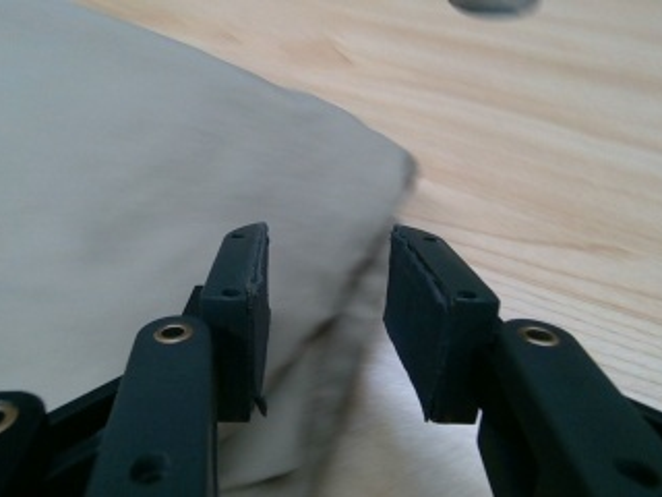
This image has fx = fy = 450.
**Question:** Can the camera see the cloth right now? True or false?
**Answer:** True

